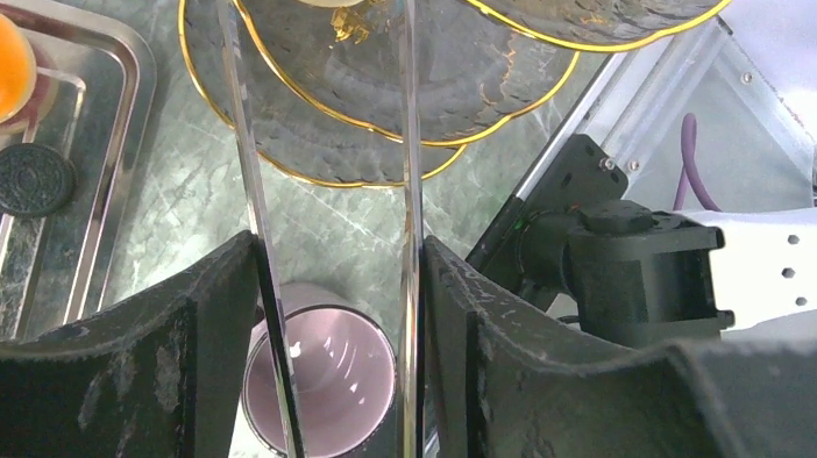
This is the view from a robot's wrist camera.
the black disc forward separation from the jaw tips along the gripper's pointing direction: 0.107 m
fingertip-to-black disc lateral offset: 0.194 m left
